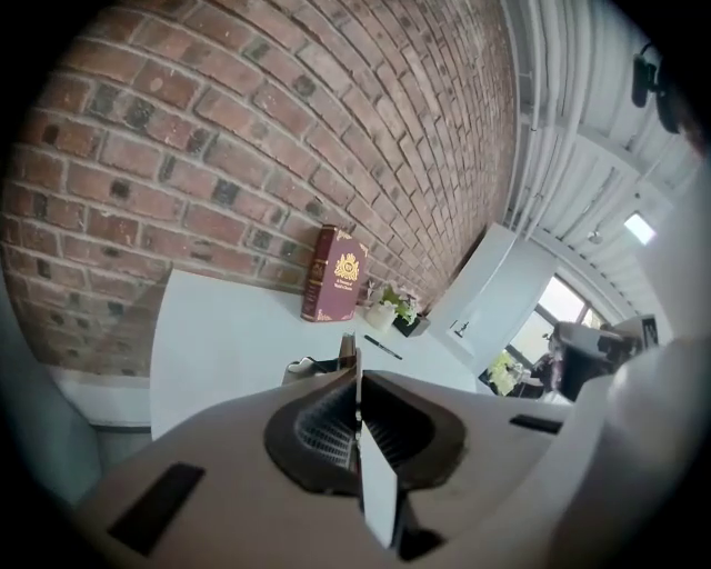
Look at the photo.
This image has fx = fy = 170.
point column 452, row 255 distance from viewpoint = 1194 millimeters.
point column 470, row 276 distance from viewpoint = 1385 millimeters.
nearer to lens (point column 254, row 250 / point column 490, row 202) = Point column 254, row 250.
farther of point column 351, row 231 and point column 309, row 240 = Point column 351, row 231.
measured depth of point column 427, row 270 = 1020 millimeters.
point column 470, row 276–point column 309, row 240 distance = 1531 millimeters.
